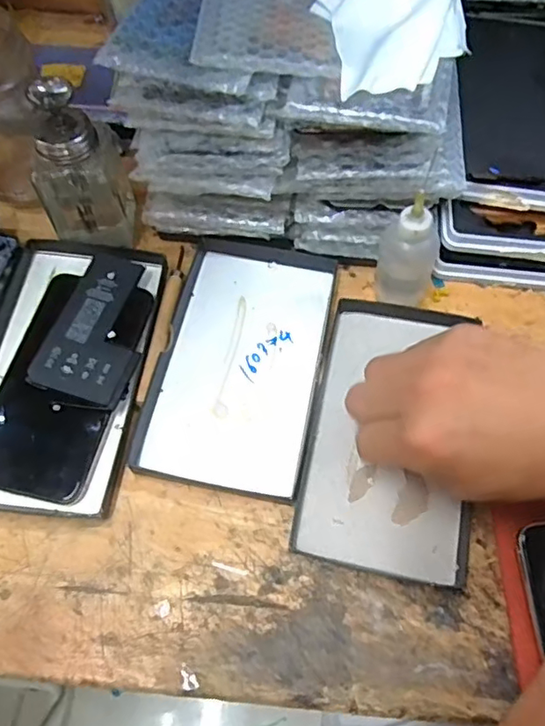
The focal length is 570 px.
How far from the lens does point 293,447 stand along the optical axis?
35.2cm

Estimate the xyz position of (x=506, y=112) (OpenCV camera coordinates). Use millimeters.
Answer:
(177, -189, 430)

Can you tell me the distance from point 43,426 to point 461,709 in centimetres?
28.2

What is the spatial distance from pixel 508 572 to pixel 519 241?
0.701 ft

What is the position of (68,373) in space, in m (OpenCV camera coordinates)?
(-0.130, 0.007, 0.363)

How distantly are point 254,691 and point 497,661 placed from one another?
12.9 cm

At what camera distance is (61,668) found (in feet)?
0.993

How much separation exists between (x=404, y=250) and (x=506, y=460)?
0.496 feet

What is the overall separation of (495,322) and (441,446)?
169 millimetres

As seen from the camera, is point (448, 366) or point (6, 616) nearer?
point (448, 366)

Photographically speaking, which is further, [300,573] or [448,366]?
[300,573]

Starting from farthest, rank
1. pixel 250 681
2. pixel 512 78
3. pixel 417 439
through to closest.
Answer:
1. pixel 512 78
2. pixel 250 681
3. pixel 417 439

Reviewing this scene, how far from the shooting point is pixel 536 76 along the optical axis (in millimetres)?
433

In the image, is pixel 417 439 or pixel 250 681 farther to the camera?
pixel 250 681

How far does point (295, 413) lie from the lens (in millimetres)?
366

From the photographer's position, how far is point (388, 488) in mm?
346

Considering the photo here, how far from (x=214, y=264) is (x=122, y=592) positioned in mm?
227

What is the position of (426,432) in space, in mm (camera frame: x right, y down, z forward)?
(72, 33, 268)

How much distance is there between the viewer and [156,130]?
0.342 meters

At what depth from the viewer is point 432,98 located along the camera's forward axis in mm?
316

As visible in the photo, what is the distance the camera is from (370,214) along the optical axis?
1.255ft

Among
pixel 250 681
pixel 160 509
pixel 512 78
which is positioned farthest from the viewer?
pixel 512 78

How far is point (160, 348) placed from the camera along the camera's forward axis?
382 mm
